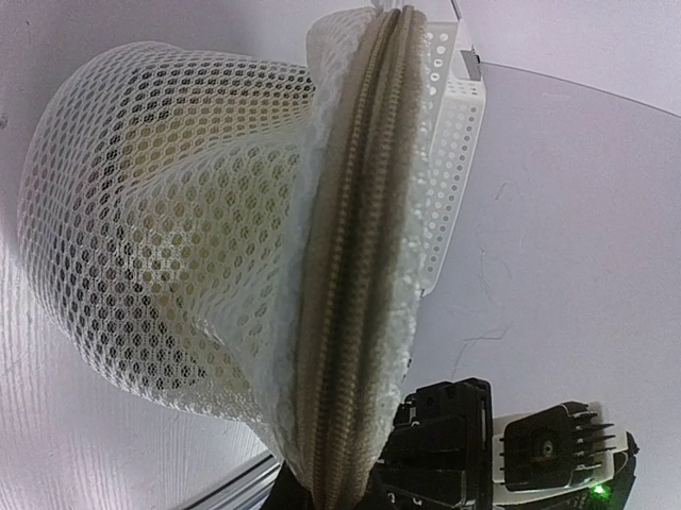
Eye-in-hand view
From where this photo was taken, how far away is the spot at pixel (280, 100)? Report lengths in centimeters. roughly 13.4 cm
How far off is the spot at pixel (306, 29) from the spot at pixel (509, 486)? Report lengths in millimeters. roughly 311 mm
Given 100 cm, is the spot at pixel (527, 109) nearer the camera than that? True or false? true
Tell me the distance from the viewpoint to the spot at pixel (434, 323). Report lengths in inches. roughly 31.6 in
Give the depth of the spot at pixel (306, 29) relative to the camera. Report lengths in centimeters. roughly 23.7 cm
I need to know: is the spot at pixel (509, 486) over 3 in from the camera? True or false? true
